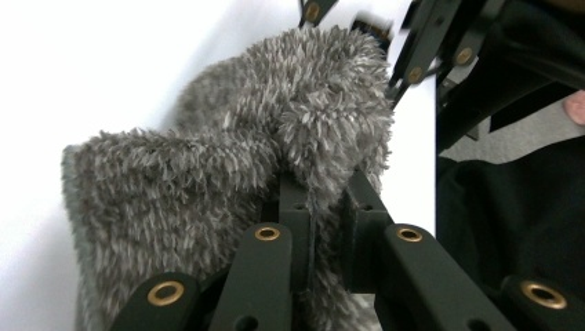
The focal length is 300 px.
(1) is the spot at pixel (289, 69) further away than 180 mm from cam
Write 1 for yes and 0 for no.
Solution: 0
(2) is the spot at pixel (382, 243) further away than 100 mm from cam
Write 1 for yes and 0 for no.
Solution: 0
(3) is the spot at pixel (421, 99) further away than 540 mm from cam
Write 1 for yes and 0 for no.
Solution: 0
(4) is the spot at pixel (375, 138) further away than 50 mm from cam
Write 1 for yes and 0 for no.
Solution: 1
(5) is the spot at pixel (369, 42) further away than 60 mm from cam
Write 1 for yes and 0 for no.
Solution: 1
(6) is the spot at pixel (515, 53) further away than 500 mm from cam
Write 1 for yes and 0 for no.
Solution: 0
